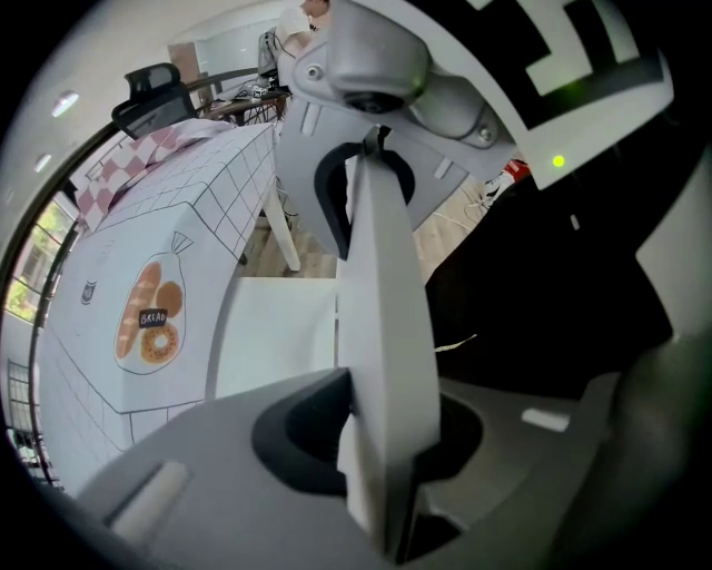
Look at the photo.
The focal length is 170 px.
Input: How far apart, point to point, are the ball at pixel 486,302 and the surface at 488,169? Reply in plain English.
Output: No ball in view, so I can't say.
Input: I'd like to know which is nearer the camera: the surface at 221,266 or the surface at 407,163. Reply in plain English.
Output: Weighing the surface at 221,266 against the surface at 407,163 for camera distance, the nearer is the surface at 407,163.
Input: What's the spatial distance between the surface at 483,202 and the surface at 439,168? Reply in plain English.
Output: Going straight from the surface at 483,202 to the surface at 439,168 covers 214.6 cm.
